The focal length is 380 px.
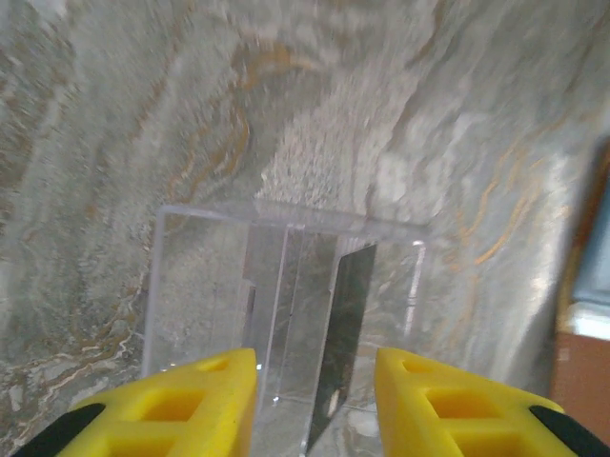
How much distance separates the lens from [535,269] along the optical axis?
0.191 meters

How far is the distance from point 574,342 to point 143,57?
0.259 metres

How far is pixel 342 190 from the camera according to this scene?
0.191 m

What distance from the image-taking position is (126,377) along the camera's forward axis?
21.2 cm

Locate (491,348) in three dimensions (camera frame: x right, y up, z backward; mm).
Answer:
(97, -64, -198)

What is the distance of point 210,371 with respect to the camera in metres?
0.076

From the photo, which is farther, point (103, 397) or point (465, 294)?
point (465, 294)

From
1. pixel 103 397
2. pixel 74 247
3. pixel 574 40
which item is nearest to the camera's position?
pixel 103 397

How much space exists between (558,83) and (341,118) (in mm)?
105

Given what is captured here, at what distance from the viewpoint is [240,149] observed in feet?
0.627

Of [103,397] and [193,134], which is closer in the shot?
[103,397]

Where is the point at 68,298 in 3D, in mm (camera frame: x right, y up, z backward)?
(-135, -39, -208)

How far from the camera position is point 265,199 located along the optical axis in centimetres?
19.4

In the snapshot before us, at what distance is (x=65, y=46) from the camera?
189 millimetres

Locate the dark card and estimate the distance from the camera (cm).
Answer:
(348,315), 19.8 cm

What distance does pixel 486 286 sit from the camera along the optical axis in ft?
0.635

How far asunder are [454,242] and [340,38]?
0.381 feet

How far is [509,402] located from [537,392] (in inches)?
6.81

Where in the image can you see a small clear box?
(195, 287)
